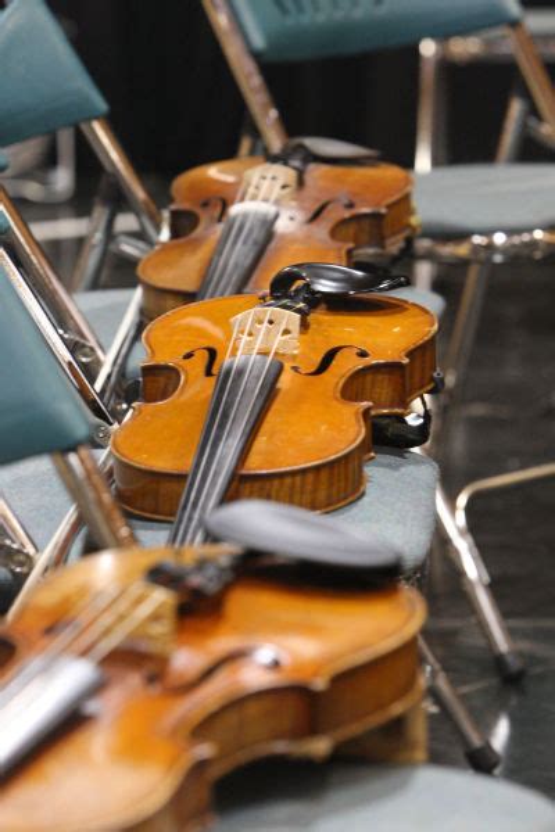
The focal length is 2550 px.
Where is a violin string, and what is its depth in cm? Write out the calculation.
Pixel: (217, 418)
Opposite edges: (175, 540), (255, 307)
Apparent size = sqrt((255 - 175)^2 + (540 - 307)^2) = 246 px
Physical size: about 15.2 cm
Distance from the camera = focal length * physical size / apparent size = 2550 * 15.2 / 246 = 157.6 cm
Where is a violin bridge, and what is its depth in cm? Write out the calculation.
Pixel: (267, 332)
Opposite edges: (233, 332), (300, 330)
Apparent size = sqrt((300 - 233)^2 + (332 - 330)^2) = 67 px
Physical size: about 4.7 cm
Distance from the camera = focal length * physical size / apparent size = 2550 * 4.7 / 67 = 178.9 cm
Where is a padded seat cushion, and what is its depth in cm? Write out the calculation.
Pixel: (378, 506)
Opposite edges: (139, 534), (433, 498)
Apparent size = sqrt((433 - 139)^2 + (534 - 498)^2) = 296 px
Physical size: about 20.2 cm
Distance from the camera = focal length * physical size / apparent size = 2550 * 20.2 / 296 = 174.0 cm
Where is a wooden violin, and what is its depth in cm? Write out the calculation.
Pixel: (271, 394)
Opposite edges: (115, 477), (429, 314)
Apparent size = sqrt((429 - 115)^2 + (477 - 314)^2) = 354 px
Physical size: about 24.2 cm
Distance from the camera = focal length * physical size / apparent size = 2550 * 24.2 / 354 = 174.3 cm
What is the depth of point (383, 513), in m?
1.720
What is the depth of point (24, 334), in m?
1.594
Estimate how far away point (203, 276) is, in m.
2.057
